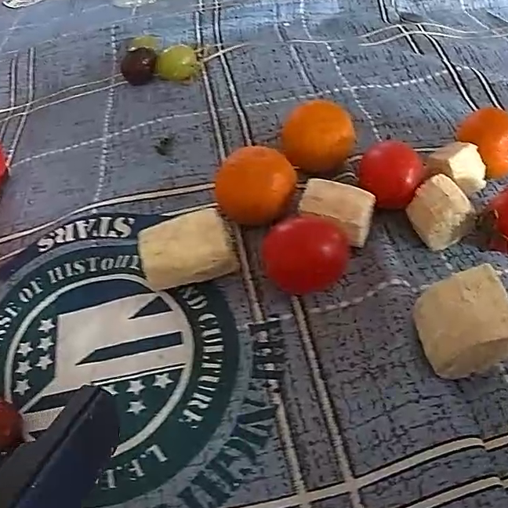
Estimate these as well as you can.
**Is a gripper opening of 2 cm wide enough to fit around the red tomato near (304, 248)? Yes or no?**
No

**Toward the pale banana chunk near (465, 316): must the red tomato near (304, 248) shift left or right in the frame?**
Right

